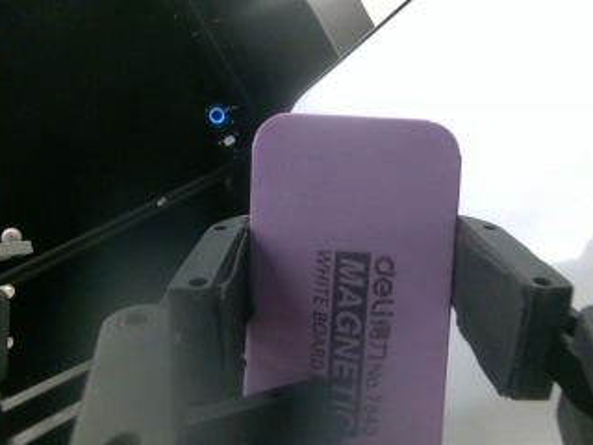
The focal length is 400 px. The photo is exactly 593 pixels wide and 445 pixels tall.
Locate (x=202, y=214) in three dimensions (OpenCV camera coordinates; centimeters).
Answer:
(-31.1, -2.8, 136.3)

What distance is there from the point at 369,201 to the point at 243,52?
1433mm

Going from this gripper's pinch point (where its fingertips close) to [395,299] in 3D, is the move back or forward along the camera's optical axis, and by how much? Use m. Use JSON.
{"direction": "back", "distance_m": 0.023}

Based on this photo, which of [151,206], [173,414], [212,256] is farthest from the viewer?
[151,206]

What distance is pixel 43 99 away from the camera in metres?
1.039

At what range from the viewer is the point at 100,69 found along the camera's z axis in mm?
1138

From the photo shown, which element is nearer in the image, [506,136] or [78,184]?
[506,136]

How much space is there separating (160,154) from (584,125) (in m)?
1.226

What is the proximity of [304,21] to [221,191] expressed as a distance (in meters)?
0.611

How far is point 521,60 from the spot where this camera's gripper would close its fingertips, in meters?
0.137

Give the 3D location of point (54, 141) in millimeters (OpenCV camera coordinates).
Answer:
(-620, -207, 1058)

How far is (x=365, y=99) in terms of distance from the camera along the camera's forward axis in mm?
268

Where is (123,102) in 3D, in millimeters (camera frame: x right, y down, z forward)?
(-500, -346, 1184)

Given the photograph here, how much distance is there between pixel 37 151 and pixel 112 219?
9.50 inches

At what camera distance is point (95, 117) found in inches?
44.58

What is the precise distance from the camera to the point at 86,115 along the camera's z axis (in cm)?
111.4

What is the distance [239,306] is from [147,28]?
1.367 metres

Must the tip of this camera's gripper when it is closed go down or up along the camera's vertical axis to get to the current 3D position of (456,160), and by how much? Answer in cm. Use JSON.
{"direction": "up", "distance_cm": 2.0}

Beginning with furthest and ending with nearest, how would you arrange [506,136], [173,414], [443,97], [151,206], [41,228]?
1. [151,206]
2. [41,228]
3. [443,97]
4. [506,136]
5. [173,414]

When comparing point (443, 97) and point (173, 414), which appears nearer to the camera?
point (173, 414)

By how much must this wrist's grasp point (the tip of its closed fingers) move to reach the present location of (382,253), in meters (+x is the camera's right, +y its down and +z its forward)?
(0.005, 0.000, -0.022)

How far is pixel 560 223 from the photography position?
15.2cm

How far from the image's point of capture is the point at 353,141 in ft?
0.299

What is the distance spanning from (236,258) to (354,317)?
29 millimetres

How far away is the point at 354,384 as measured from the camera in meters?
0.089

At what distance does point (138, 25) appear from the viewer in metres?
1.211

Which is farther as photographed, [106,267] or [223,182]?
[223,182]
